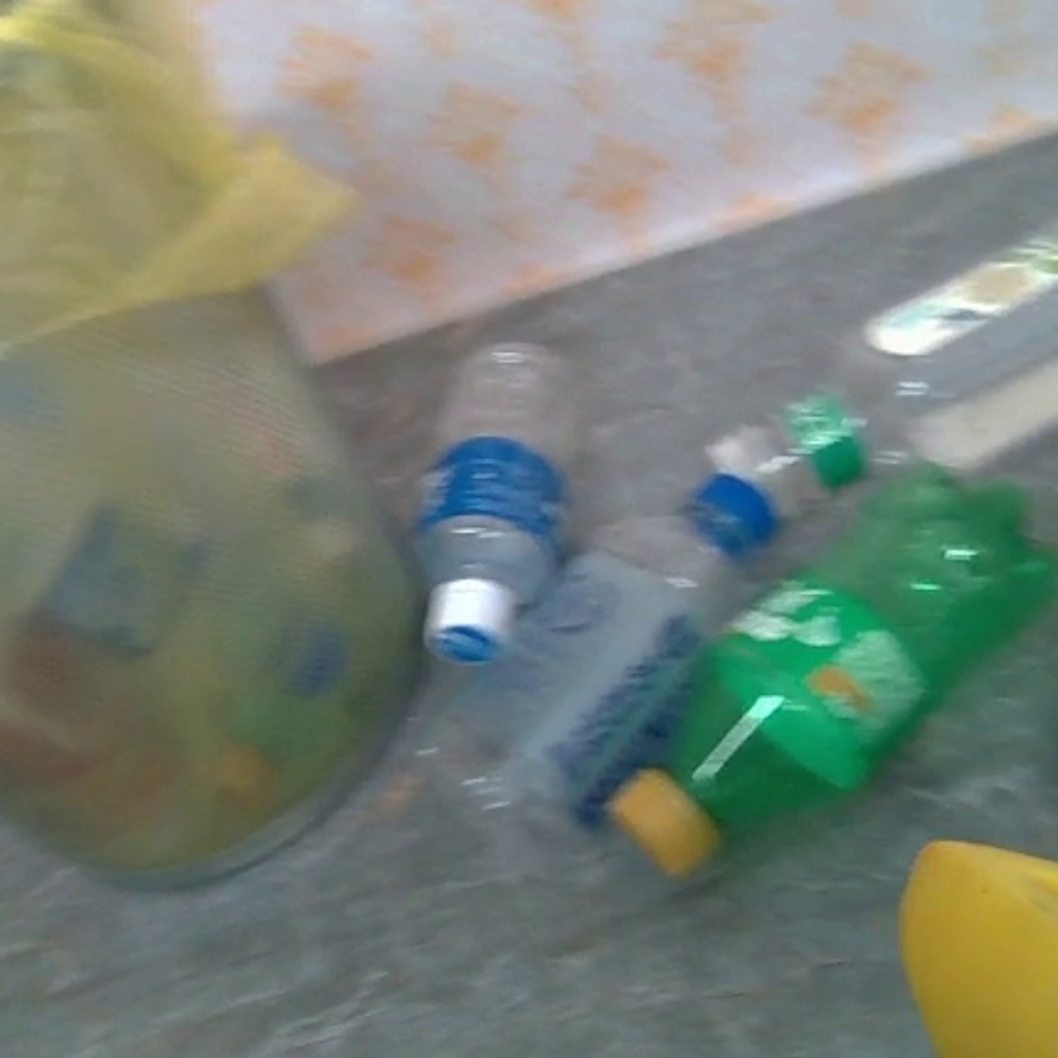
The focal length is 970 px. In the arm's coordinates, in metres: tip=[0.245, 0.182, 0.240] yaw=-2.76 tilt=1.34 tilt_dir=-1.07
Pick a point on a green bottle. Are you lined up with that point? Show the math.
Green bottle: at (852, 659)
Spot straight below the gripper: below the picture
Error right in the picture ≈ 0.059 m
Error up in the picture ≈ 0.138 m
Picture right, in the arm's axes = (cos(yaw), sin(yaw)) = (cos(-2.76), sin(-2.76)) = (-0.928, -0.372)
Picture up, in the arm's axes = (-sin(yaw), cos(yaw)) = (0.372, -0.928)
Move = error right × picture right + error up × picture up = 0.059 × (-0.928, -0.372) + 0.138 × (0.372, -0.928) = (-0.003, -0.150) m
Target = tip + move = (0.245, 0.182) + (-0.003, -0.150) = (0.242, 0.032) m
Length of the move = √((-0.003)² + (-0.150)²) = 0.150 m
Lined up (within 0.02 m)? 0.150 ≥ 0.02, so no
